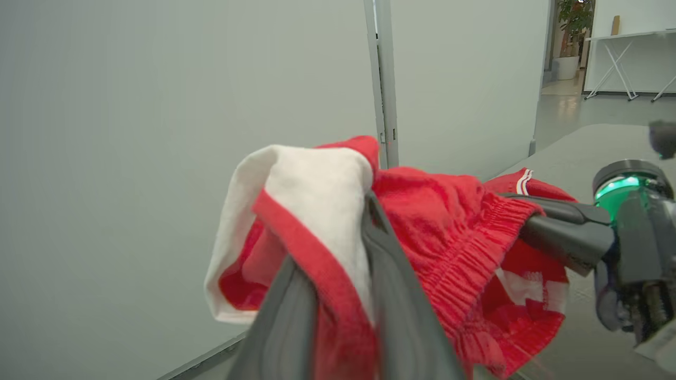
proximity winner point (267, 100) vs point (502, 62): Point (267, 100)
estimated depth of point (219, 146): 0.547 m
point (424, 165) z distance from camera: 0.912 m
